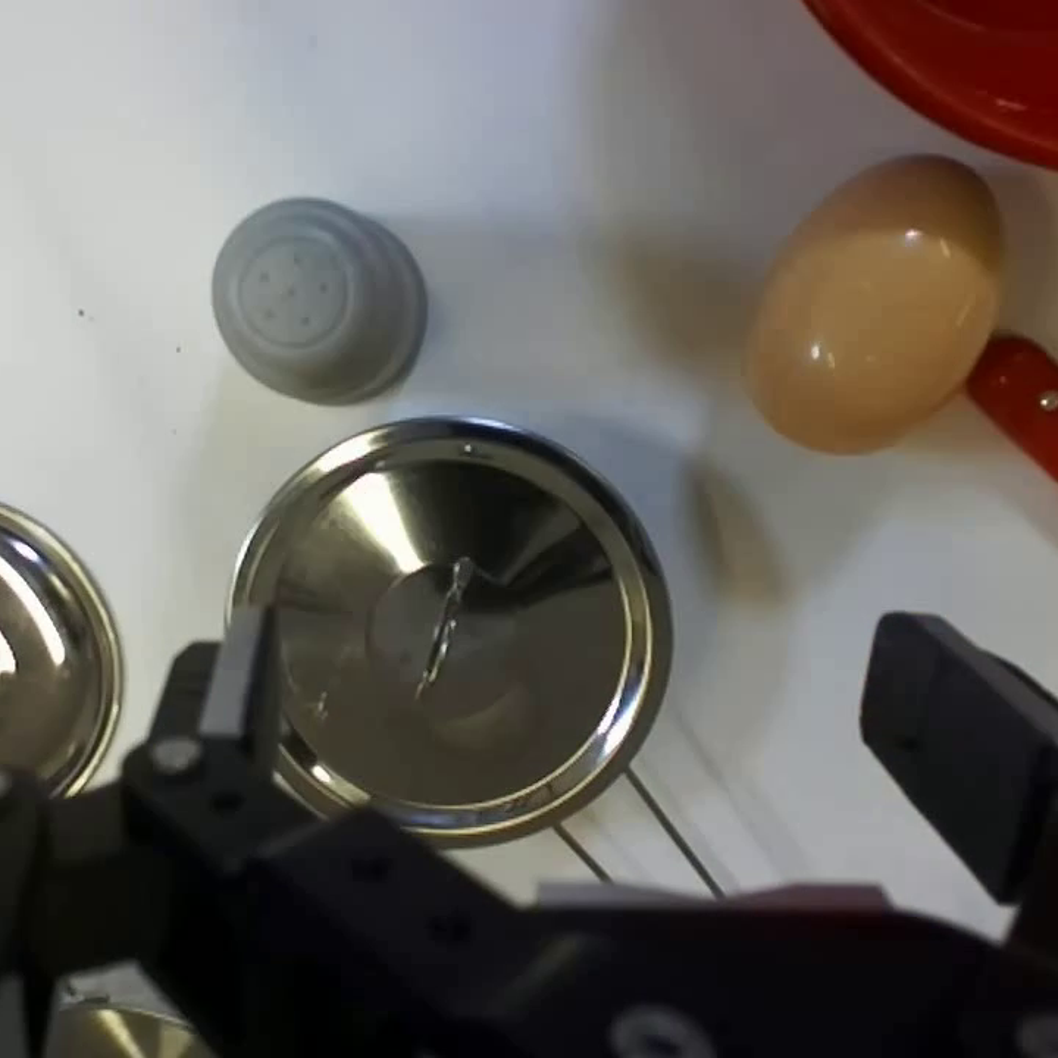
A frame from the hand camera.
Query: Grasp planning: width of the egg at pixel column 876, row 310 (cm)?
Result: Close to 4.3 cm.
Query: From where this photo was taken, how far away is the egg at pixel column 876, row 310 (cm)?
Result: The camera is 21.0 cm from the egg at pixel column 876, row 310.
